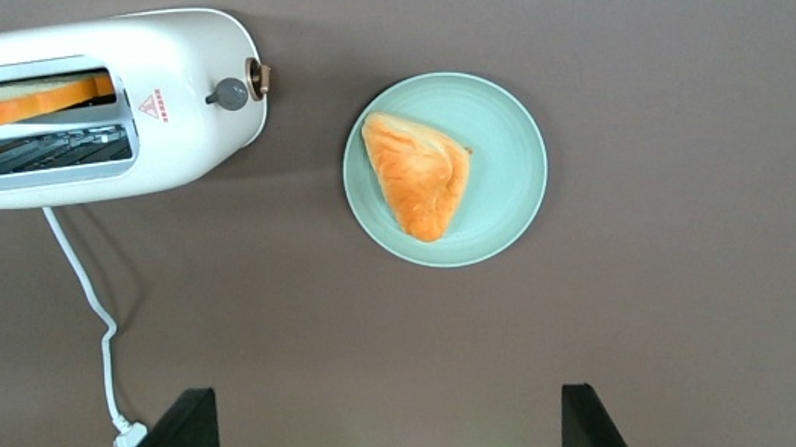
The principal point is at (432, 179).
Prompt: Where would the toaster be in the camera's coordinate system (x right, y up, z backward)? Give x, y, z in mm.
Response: (-176, 55, -414)

